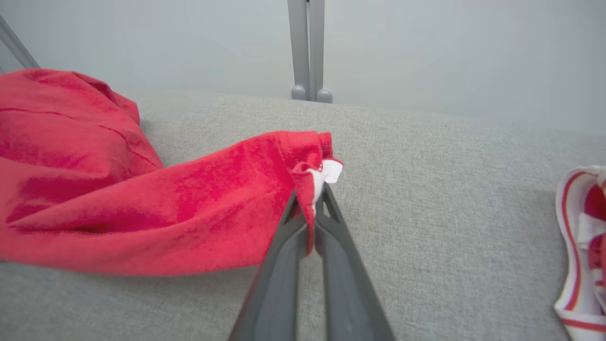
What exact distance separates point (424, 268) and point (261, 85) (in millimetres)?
600

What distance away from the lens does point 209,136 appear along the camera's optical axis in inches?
9.86

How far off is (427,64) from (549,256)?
446 millimetres

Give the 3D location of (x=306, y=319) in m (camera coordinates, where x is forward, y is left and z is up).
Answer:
(0.128, -0.002, -0.083)

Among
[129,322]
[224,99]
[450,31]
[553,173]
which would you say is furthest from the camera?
[450,31]

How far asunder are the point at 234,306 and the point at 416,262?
4.54 inches

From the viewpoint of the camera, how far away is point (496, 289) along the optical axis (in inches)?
5.33

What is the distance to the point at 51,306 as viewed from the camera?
0.448ft

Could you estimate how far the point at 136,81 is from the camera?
0.746 meters

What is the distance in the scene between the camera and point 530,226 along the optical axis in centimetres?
16.3

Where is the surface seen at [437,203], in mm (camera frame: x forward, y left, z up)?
(180, -105, -26)

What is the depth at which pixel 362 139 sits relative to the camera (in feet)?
0.789

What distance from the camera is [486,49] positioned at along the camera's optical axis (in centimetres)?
43.3

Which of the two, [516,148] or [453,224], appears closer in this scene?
[453,224]

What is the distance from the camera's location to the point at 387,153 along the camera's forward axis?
0.224 metres

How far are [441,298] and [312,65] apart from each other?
0.534m

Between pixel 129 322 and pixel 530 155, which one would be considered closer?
pixel 129 322
